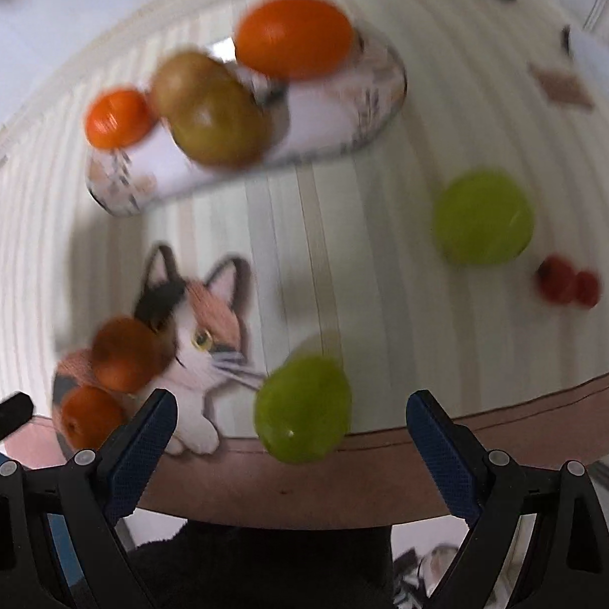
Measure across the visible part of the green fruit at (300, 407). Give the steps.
Physical size: about 5.3 cm
Edges: (253, 407), (352, 407)
Size in pixels = 352 - 253 = 99 px
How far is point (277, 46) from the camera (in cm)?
14.2
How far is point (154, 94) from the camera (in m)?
0.167
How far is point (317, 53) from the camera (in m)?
0.147
